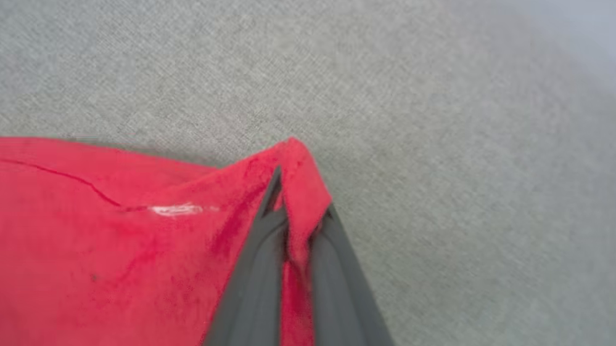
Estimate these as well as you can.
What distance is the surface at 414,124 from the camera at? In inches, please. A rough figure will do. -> 7 inches
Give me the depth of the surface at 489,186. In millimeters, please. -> 181 millimeters
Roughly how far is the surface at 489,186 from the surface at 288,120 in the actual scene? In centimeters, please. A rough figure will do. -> 12 centimeters
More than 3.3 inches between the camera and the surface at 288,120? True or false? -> true
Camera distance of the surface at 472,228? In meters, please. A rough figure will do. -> 0.18 meters
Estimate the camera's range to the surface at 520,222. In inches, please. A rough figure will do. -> 7 inches
